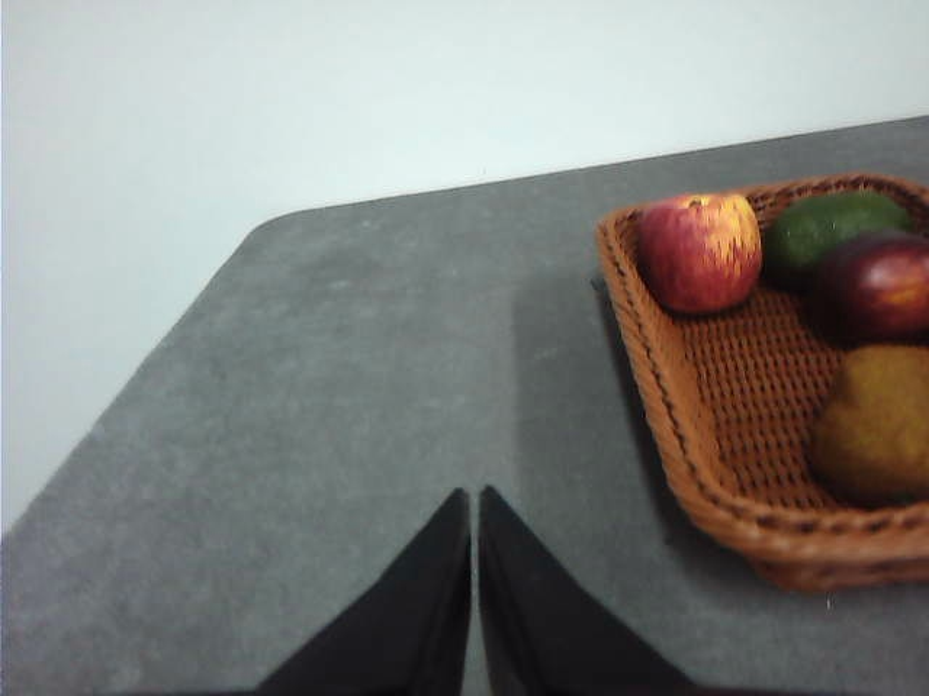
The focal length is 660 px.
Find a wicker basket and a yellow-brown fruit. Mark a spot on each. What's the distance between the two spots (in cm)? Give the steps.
Wicker basket: at (682, 421), depth ≈ 25.5 cm
Yellow-brown fruit: at (874, 421), depth ≈ 25.2 cm
Difference across the image ≈ 7.1 cm
Depth difference = 25.5 - 25.2 = 0.3 cm
Total distance = √(difference across the image² + depth difference²) = √(7.1² + 0.3²) = 7.1 cm
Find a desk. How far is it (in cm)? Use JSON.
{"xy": [336, 377], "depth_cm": 43.5}
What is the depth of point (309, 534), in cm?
31.9
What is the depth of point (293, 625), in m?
0.276
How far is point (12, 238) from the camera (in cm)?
75.9
